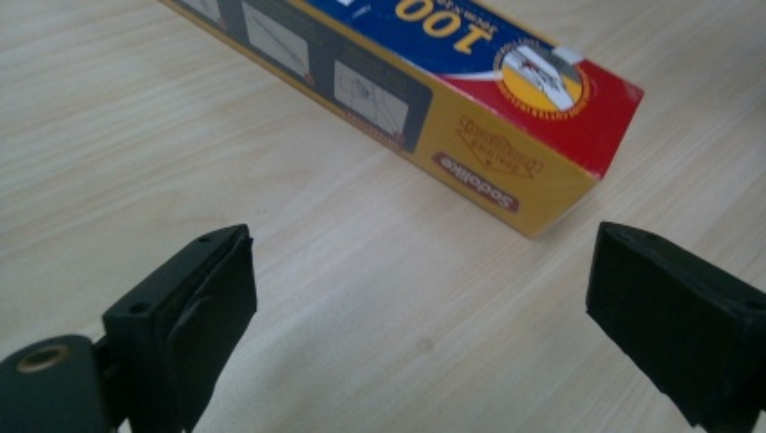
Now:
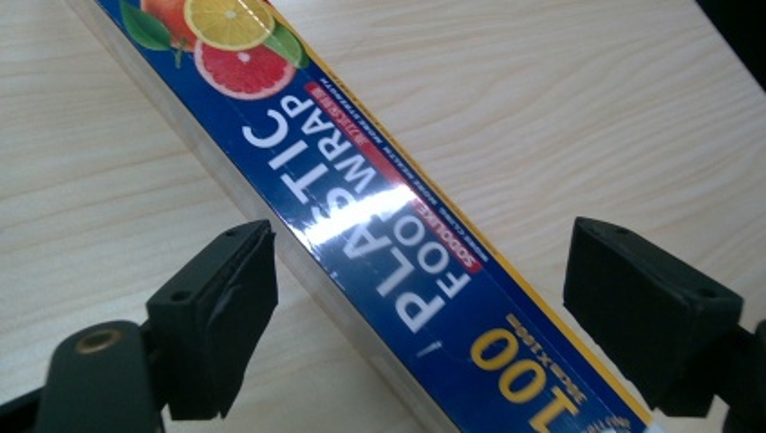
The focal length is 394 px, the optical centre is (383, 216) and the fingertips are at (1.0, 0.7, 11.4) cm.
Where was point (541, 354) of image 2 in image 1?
[454, 7]
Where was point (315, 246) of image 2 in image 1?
out of view
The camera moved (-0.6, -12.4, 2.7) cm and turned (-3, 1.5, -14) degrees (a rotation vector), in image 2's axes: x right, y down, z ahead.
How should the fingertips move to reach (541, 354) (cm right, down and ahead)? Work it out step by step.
Same point in image 1: (454, 7)
Lens distortion: small
With the camera's turn undone = (454, 7) rotated by (3, -1.5, 14) degrees = (497, 4)
Shift in y = 4 - 354 = -350 px
Pixels from centre = 4 - 216 = -212 px
Depth = (focal length · move down - pixels from centre · move ahead) / shift = (394 · (-12.4) - (-212) · 2.7) / (-350) = (-4885.6 - (-572.4)) / (-350) = -4313.2 / (-350) = 12.3 cm
Right of the camera = (x - centre x) · depth / focal length = (541 - 383) · 12.3 / 394 = 4.9 cm
Down from the camera = (y - centre y) · depth / focal length = (354 - 216) · 12.3 / 394 = 4.3 cm
Offset = (right, down, depth) - fingertips = (4.9, 4.3, 12.3) - (1.0, 0.7, 11.4) = (3.9, 3.6, 0.9) cm
Between the fingers? no
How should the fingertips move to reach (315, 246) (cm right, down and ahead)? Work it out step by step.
Same point in image 1: out of view, so can't triangulate
Depth ≈ 11.9 cm
Right of the camera = (x - centre x) · depth / focal length = (315 - 383) · 11.9 / 394 = -2.1 cm
Down from the camera = (y - centre y) · depth / focal length = (246 - 216) · 11.9 / 394 = 0.9 cm
Offset = (right, down, depth) - fingertips = (-2.1, 0.9, 11.9) - (1.0, 0.7, 11.4) = (-3.1, 0.2, 0.5) cm
Between the fingers? maybe
